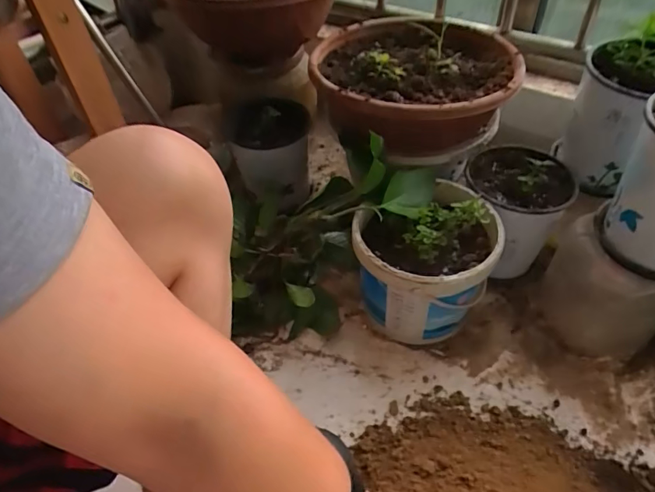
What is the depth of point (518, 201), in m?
0.679
